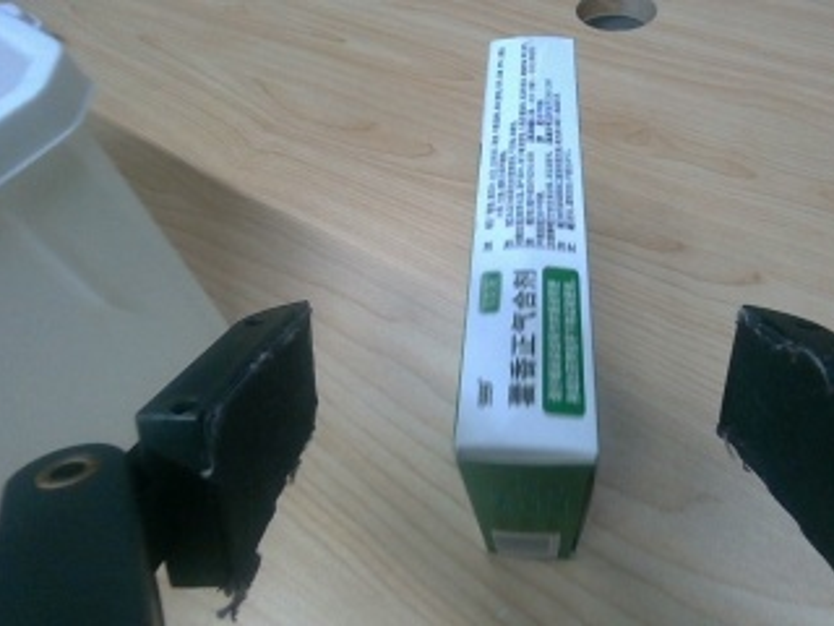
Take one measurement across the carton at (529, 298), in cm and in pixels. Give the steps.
Actual size ≈ 2.7 cm
Edges: (467, 298), (590, 298)
Size in the image = 590 - 467 = 123 px
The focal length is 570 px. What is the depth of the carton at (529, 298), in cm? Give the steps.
Depth = focal length * actual size / size in the image = 570 * 2.7 / 123 = 12.5 cm
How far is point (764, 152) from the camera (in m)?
0.273
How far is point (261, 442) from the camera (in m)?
0.078
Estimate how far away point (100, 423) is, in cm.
18.8
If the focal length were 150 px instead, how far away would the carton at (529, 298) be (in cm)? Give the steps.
Depth = focal length * actual size / size in the image = 150 * 2.7 / 123 = 3.3 cm
